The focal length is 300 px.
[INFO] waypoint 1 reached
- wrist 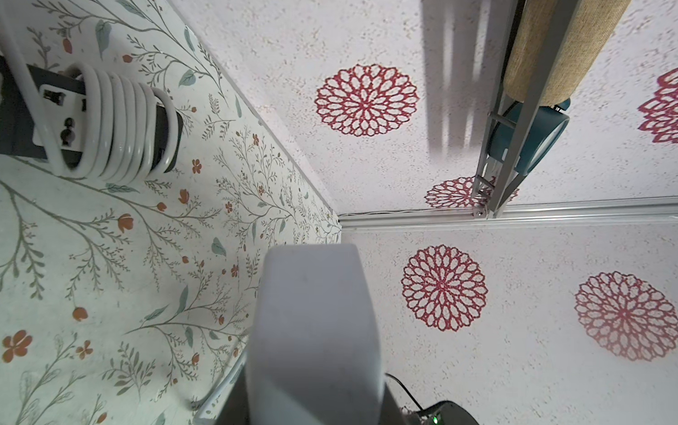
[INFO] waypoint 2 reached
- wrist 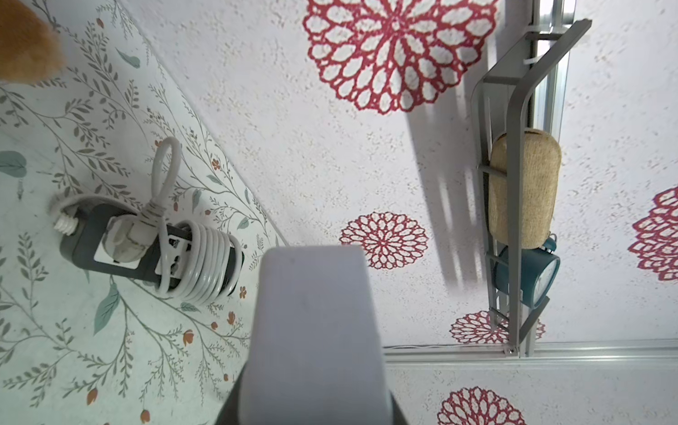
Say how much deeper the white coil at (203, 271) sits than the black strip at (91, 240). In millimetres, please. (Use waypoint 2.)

61 mm.

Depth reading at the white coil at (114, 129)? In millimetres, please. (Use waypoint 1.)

179 mm.

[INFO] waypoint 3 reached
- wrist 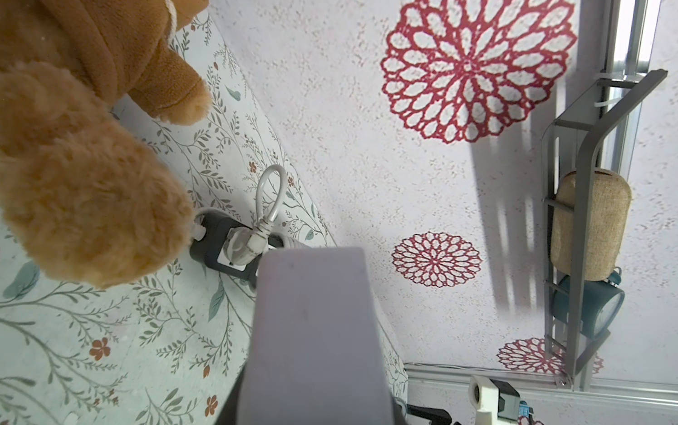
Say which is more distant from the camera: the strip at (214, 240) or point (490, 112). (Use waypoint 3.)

Point (490, 112).

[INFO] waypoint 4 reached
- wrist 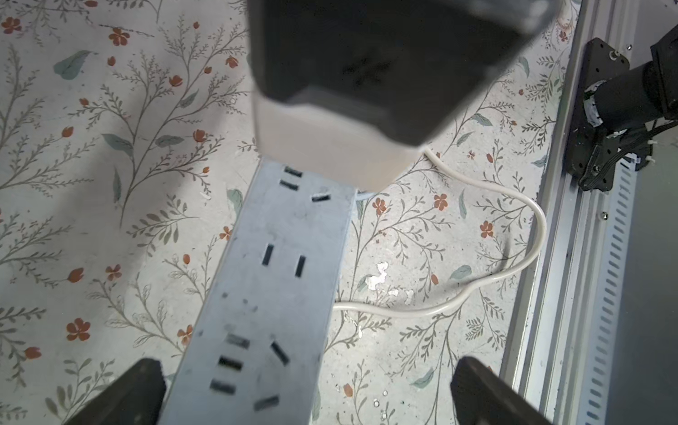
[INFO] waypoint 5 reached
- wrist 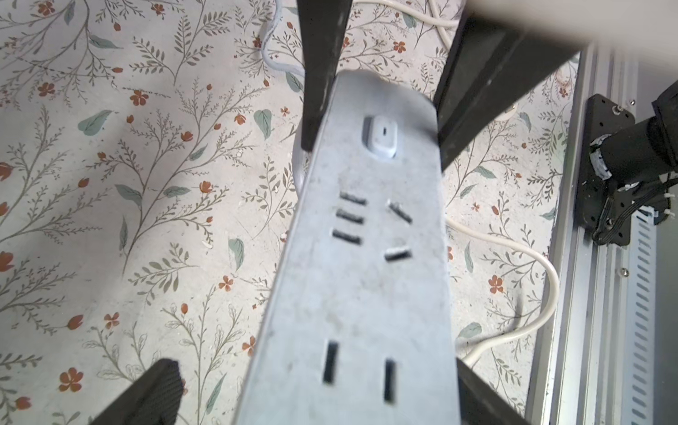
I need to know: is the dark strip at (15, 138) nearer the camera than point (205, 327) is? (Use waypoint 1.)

Yes.

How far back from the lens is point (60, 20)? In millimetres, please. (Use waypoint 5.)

274 mm.

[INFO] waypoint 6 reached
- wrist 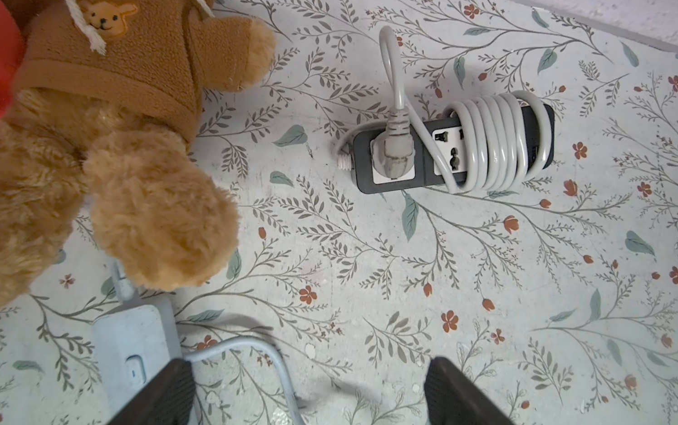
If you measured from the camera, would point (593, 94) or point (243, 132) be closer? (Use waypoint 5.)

Point (243, 132).

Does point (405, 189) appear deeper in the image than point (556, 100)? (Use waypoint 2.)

Yes.

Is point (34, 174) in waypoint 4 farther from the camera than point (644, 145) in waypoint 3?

No.

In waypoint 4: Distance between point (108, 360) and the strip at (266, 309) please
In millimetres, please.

218 mm.

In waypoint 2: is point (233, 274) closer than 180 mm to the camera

No.

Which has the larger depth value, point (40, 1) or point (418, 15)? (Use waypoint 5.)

Point (418, 15).

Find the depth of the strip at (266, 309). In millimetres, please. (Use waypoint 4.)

91 mm.

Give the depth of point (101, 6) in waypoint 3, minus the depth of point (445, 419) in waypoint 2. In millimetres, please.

-651 mm.

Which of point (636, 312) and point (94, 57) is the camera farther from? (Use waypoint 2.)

Point (636, 312).

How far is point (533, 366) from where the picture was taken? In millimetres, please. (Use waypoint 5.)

323 mm.

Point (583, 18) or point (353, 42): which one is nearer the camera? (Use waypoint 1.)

Point (583, 18).

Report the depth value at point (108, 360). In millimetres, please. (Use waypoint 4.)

223 mm.

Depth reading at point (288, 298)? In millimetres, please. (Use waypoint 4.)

94 mm.

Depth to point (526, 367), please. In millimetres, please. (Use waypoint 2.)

823 mm.

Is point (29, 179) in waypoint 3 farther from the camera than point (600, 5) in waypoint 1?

No.

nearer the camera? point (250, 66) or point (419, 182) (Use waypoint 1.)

Point (250, 66).

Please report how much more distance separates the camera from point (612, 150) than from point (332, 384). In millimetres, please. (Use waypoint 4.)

131 mm.

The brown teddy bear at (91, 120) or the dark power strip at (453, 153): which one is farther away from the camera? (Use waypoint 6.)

The dark power strip.

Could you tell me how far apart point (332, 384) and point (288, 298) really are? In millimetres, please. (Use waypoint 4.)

215 mm.

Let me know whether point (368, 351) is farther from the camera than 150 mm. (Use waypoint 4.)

Yes.

